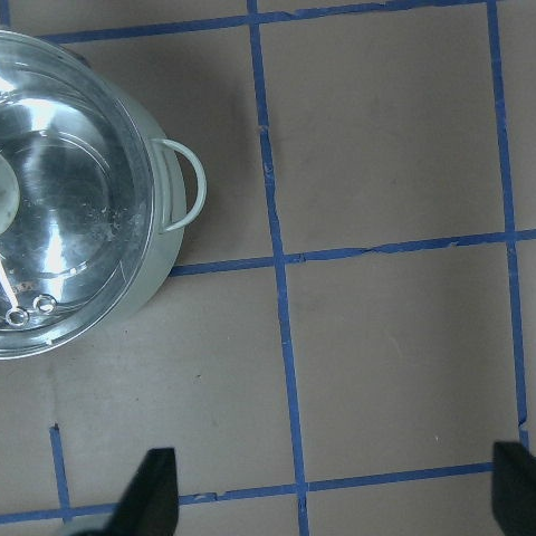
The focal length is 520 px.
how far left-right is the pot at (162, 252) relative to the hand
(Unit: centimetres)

Probably 12 cm left.

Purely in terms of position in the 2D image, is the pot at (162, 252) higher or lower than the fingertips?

In the 2D image, the pot at (162, 252) appears higher than the fingertips.

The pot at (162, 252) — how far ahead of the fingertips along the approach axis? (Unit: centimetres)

It's 27 cm.

